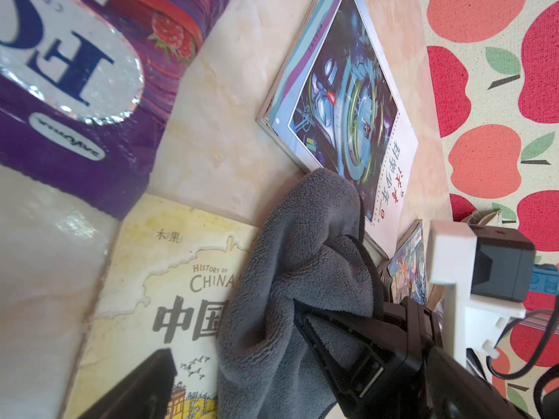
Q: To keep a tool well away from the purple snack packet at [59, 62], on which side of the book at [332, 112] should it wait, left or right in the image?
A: right
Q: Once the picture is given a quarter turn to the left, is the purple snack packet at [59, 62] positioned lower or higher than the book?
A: lower
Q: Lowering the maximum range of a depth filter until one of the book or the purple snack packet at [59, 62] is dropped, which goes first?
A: the book
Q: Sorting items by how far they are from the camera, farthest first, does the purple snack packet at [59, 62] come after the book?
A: yes
